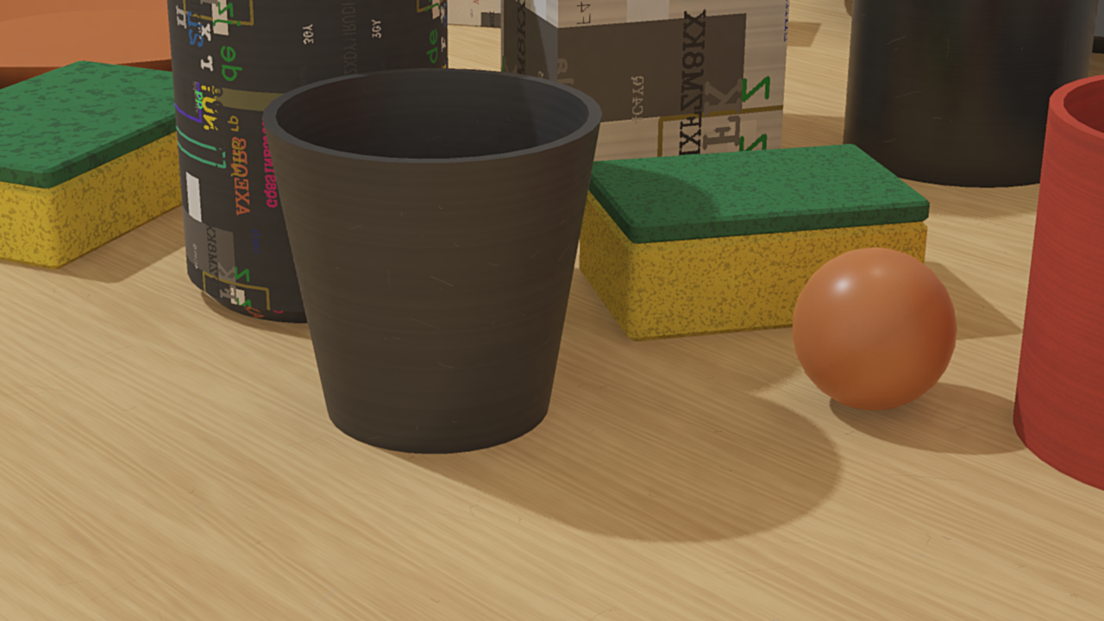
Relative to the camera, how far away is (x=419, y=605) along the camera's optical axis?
1.183 feet

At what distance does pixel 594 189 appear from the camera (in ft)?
1.651

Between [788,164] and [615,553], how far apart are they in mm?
174

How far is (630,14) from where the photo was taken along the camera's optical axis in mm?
602

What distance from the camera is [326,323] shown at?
0.416m

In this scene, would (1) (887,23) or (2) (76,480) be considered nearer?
(2) (76,480)

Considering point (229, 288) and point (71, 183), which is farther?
point (71, 183)

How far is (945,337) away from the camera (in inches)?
16.89

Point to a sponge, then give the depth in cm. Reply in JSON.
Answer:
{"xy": [84, 159], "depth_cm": 53.1}

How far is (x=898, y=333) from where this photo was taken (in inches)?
16.63

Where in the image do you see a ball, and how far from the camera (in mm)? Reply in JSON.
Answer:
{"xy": [875, 329], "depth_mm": 423}

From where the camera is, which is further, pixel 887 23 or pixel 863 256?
pixel 887 23

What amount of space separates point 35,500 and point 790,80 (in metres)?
0.417

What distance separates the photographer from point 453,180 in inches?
15.17

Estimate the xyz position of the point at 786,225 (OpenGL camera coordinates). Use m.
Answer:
(0.062, 0.023, -0.480)

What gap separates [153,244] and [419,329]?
0.573 feet

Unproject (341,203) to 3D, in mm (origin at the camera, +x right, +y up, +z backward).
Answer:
(-46, 23, -393)

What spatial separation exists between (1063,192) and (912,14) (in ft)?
0.678

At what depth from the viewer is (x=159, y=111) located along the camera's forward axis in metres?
0.572
